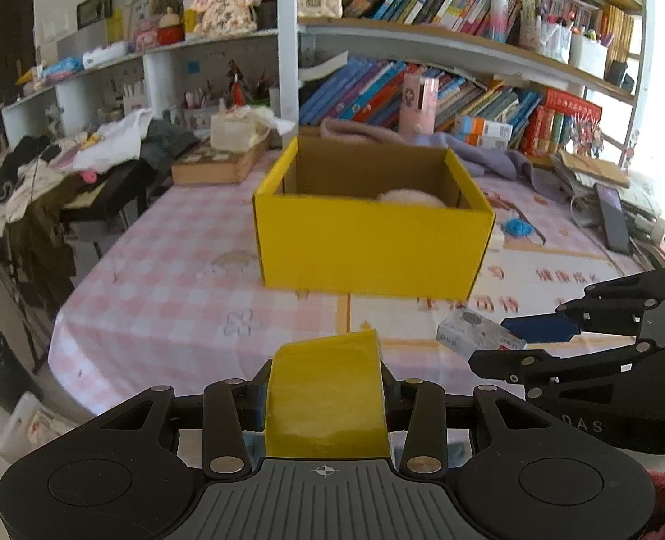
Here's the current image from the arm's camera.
Let me know the depth of point (417, 87). approx. 642 mm
Can you tell if the tabletop at (168, 290) is more than 150 mm away from the camera? Reply YES or NO. YES
Which is more close to camera, point (283, 31) or the open yellow cardboard box at (371, 249)? the open yellow cardboard box at (371, 249)
Compute the depth of point (175, 199) in camera coordinates. approx. 556 mm
Point (233, 342): more than 100 mm from the lens or not? Reply YES or NO. YES
How far off is point (113, 229) from whoever took this picture? approx. 1025 mm
Given 1000 mm, is point (557, 204) nearer the camera than that? Reply YES or NO. YES
